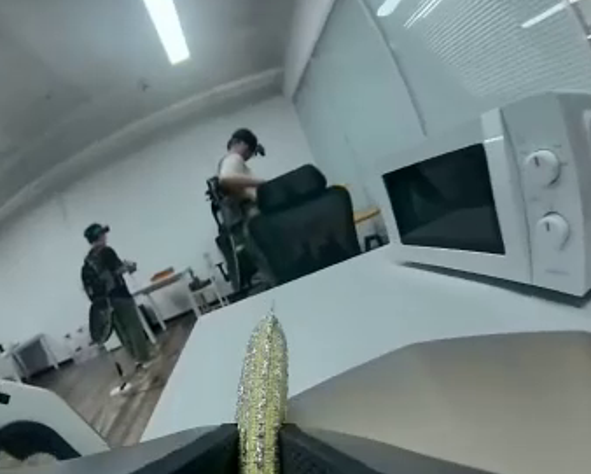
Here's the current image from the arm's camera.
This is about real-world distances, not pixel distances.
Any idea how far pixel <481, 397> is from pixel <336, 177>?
325 cm
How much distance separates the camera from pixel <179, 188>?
358 cm
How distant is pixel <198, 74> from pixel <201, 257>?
245 cm
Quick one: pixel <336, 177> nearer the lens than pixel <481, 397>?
no
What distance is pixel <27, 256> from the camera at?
297 cm
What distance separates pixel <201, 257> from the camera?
349 cm
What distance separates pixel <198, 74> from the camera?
316 cm
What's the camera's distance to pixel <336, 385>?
17 cm
